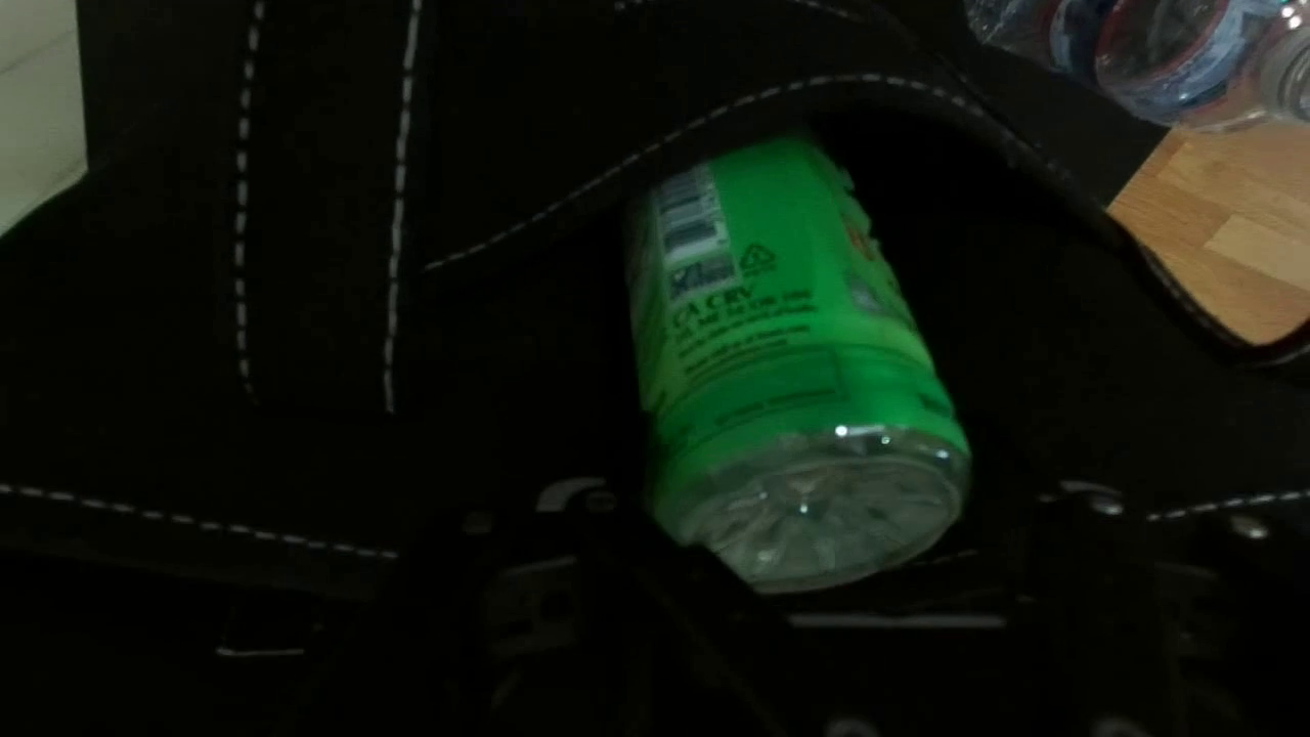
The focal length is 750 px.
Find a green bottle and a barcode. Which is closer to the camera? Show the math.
Green bottle: pixel (803, 370), depth ≈ 14.1 cm
Barcode: pixel (690, 214), depth ≈ 17.8 cm
Depths: 14.1 < 17.8
Closer: green bottle
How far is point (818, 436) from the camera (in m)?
0.133
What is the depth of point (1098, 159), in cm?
42.5
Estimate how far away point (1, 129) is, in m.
0.492
